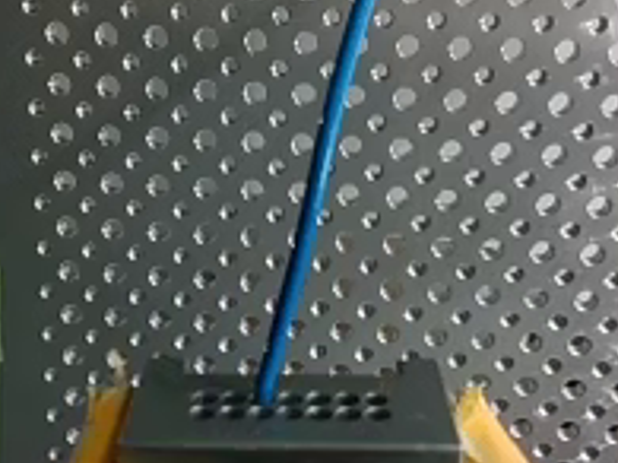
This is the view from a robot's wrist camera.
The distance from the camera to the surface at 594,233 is 39 centimeters.
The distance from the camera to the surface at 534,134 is 39 centimeters.
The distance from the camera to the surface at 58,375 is 42 centimeters.
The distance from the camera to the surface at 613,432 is 42 centimeters.
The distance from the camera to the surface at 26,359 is 42 centimeters.
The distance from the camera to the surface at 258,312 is 41 centimeters.
